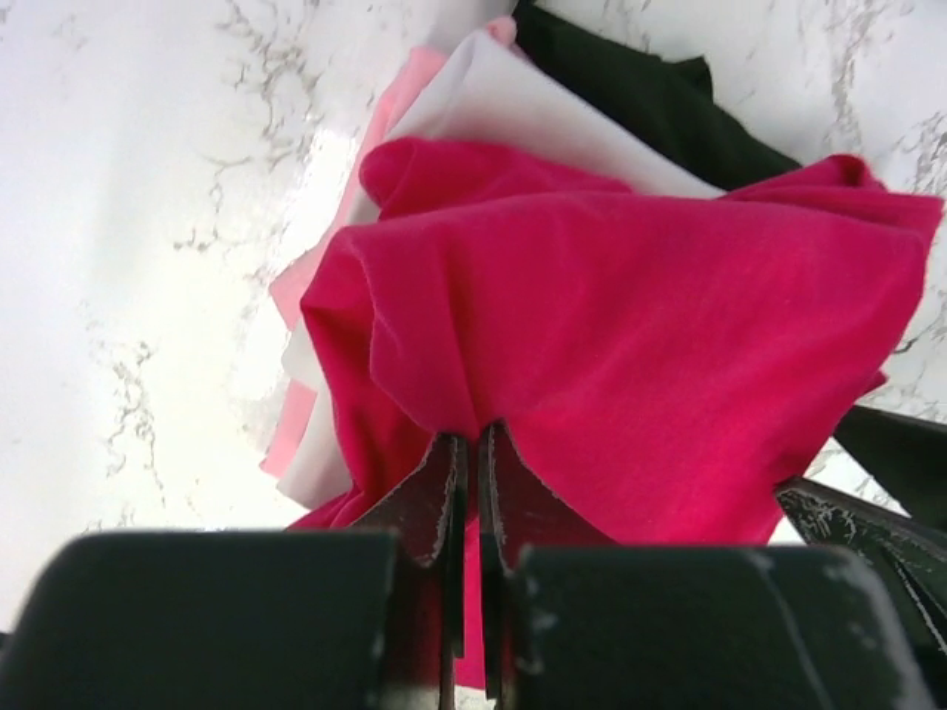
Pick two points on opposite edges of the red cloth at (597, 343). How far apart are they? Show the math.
Real size ≈ 19.5 cm
Opposite edges: (310, 332), (886, 355)
Apparent size = √((886 − 310)² + (355 − 332)²) = 576 px
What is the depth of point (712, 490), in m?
0.20
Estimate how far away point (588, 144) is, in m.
0.20
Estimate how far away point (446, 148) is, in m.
0.19
